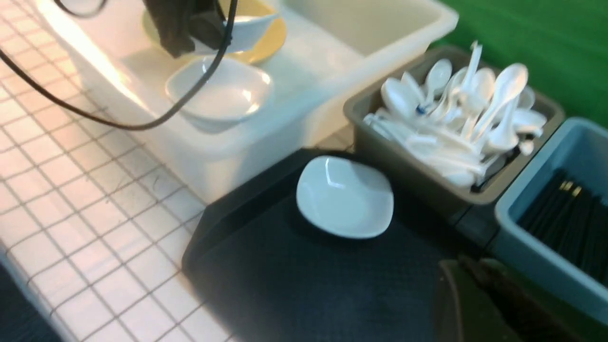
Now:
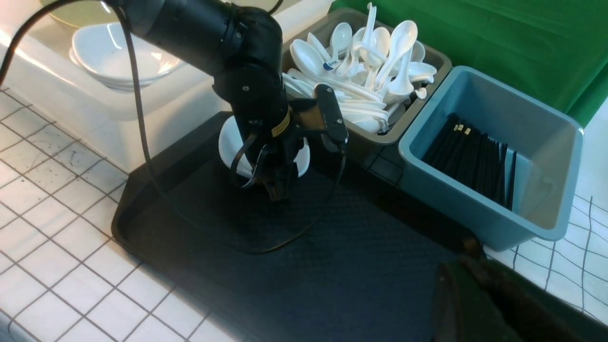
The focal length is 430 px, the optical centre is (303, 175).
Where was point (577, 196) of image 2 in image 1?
out of view
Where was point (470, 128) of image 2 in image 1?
[580, 187]
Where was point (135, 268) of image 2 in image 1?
[198, 306]
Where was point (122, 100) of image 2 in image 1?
[207, 141]
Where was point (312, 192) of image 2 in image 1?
[390, 245]
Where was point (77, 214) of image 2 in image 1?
[152, 242]
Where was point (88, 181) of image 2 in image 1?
[167, 208]
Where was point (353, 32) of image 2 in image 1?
[453, 72]
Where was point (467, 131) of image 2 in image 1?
[576, 191]
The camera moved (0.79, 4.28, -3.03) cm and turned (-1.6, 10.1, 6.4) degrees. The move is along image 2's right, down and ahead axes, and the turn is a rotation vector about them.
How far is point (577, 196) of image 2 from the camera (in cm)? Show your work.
Same point in image 1: out of view, so can't triangulate
Depth: about 70.1 cm
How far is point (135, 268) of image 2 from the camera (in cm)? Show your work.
Same point in image 1: (198, 306)
Lens distortion: small
Corrected for the turn = (198, 306) rotated by (1.6, -10.1, -6.4) degrees = (131, 316)
Parallax in y = 316 - 268 = 48 px
Pixels from centre = 316 - 175 = 141 px
Depth = (focal length * move down - pixels from centre * move ahead) / parallax = (430 * 4.28 - 141 * (-3.03)) / 48 = (1840.4 - (-427.23)) / 48 = 2267.63 / 48 = 47.2 cm
